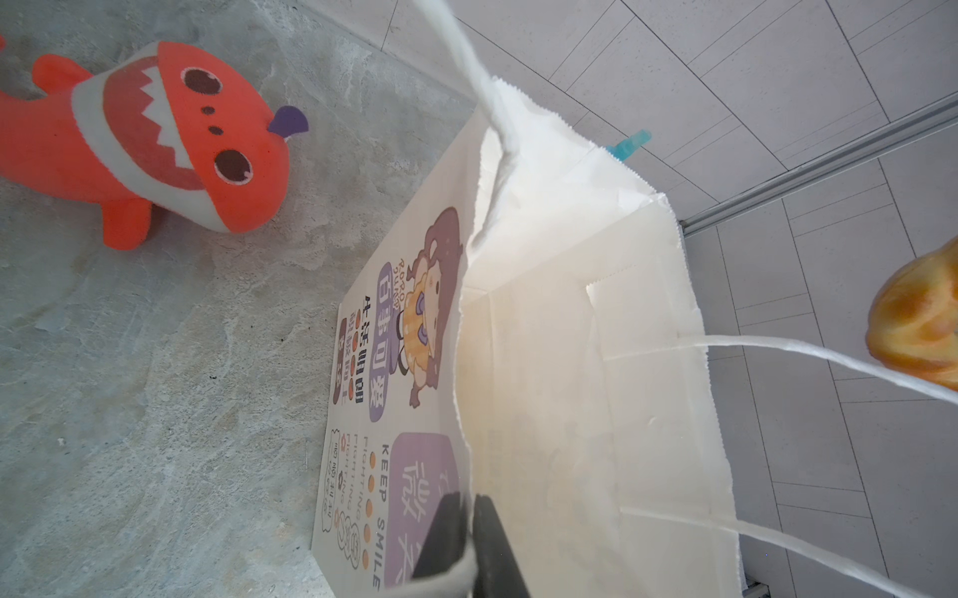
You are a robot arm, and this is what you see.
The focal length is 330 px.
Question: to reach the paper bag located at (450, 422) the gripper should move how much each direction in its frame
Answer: 0.3cm to the left, 1.8cm up, 1.2cm forward.

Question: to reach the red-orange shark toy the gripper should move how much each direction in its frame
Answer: 19.6cm to the left, 9.0cm up, 18.9cm forward.

